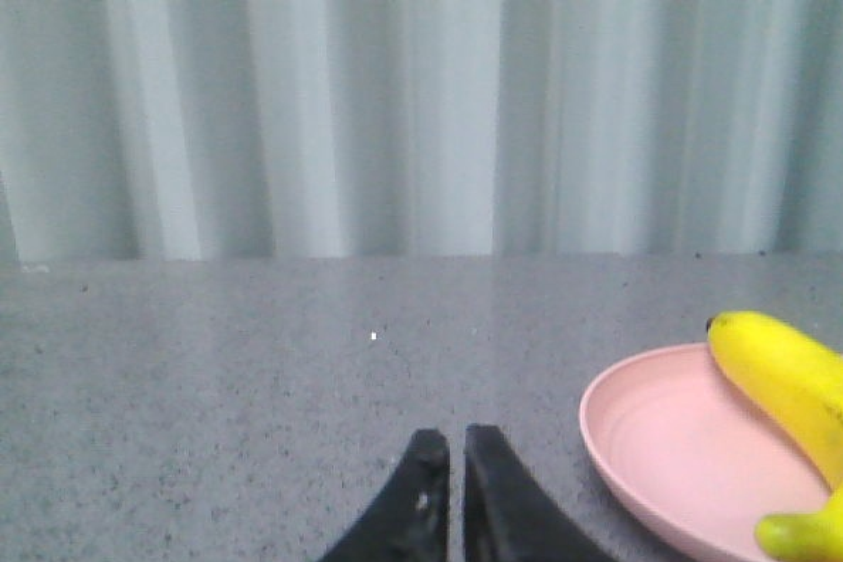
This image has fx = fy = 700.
whats the distance to the banana at [830, 426] from the gripper fingers
Give it in mm. Roughly is fine.
Approx. 254 millimeters.
Sideways adjustment for the plate at [667, 454]? Give it in mm. Roughly is fine.
Right: 109 millimeters.
How far should I advance the hand so its fingertips are level with the plate at [667, 454]? Give it in mm. Roughly is fine.
Approx. 204 millimeters.
